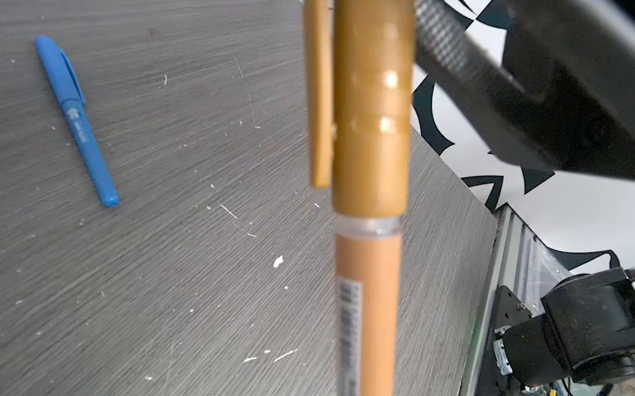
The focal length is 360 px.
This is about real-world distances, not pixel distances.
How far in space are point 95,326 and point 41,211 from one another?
0.076 meters

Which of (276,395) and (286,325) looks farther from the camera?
(286,325)

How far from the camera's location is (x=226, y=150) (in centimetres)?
34.3

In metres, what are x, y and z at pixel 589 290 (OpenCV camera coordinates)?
(0.249, 0.079, 0.292)

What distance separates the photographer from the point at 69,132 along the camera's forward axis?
0.909ft

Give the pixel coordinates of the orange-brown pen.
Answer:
(368, 332)

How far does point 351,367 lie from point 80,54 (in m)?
0.351

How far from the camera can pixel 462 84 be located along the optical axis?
0.076 meters

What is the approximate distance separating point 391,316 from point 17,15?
1.236 ft

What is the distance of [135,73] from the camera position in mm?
338

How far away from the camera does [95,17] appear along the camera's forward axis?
0.351 m

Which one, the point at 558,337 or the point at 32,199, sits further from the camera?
the point at 558,337

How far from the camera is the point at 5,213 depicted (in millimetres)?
229

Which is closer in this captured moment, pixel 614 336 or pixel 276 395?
pixel 276 395

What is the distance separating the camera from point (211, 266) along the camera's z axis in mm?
272

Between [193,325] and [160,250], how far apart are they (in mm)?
55

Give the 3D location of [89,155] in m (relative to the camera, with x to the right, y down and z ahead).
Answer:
(-0.154, -0.026, 0.265)

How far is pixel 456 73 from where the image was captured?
0.074m
